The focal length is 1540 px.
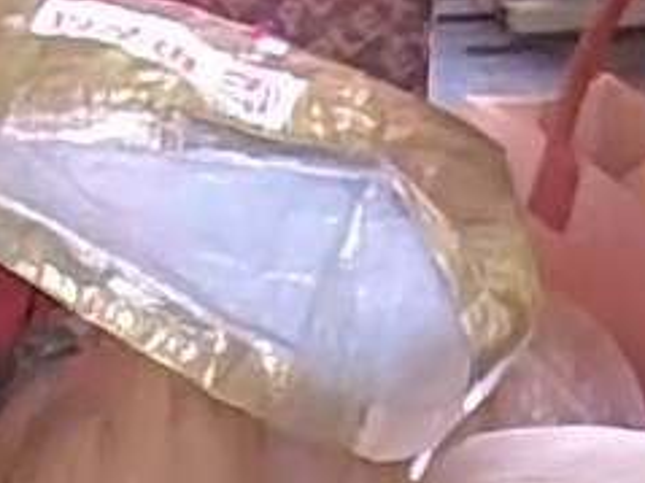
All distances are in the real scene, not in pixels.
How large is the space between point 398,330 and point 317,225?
0.065m

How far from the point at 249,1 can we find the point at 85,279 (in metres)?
0.824

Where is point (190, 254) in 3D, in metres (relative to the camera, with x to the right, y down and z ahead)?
(-0.057, 0.006, 0.665)

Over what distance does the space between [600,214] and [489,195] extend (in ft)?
0.974

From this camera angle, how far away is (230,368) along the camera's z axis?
0.619 m

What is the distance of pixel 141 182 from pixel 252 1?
745 mm

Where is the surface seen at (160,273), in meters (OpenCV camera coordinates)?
(-0.065, 0.013, 0.622)

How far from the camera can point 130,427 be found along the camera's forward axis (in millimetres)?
622

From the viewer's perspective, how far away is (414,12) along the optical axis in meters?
1.406

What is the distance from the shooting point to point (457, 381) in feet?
2.087

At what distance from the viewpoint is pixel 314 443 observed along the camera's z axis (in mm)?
622

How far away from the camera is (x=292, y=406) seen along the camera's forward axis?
624mm

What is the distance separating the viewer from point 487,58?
1.778 m

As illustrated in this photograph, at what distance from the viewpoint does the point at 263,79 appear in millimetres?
709

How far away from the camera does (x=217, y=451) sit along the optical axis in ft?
2.048

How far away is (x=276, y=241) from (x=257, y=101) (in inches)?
2.64

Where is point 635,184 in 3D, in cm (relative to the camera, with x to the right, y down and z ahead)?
(19.1, -3.6, 99.1)
